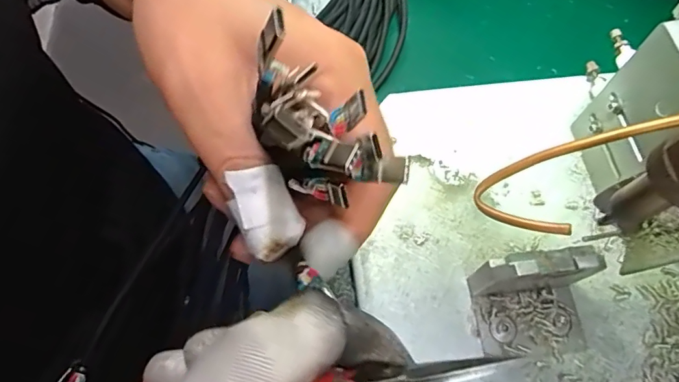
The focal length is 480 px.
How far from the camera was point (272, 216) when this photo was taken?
0.490 ft

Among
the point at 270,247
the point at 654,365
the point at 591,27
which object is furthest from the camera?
the point at 591,27

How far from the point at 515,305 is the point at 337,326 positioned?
138mm

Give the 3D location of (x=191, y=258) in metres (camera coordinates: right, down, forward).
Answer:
(-0.091, 0.042, 0.293)

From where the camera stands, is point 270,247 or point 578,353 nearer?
point 270,247

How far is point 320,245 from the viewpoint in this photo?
154 mm

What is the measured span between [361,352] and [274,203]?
0.052 meters

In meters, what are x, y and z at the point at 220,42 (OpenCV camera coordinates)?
(-0.038, -0.048, 0.153)

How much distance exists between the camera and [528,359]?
8.91 inches

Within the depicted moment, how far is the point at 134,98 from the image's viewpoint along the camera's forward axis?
0.505 meters

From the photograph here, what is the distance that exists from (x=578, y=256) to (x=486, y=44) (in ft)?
0.561

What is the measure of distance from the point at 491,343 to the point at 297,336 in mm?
140

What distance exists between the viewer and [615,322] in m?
0.234

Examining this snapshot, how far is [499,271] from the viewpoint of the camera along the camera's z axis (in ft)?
0.672

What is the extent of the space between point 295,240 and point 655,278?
20.1 centimetres

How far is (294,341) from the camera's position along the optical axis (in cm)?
11.8

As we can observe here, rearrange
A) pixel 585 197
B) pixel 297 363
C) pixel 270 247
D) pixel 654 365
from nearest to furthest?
pixel 297 363
pixel 270 247
pixel 654 365
pixel 585 197

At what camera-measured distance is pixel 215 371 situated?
11.3 centimetres

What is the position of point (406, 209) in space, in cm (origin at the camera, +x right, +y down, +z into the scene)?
(3.6, 1.0, 25.5)

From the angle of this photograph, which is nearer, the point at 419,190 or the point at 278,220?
the point at 278,220

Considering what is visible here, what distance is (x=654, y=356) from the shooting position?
0.745 ft

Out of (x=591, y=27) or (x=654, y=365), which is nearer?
(x=654, y=365)

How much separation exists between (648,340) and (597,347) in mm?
26
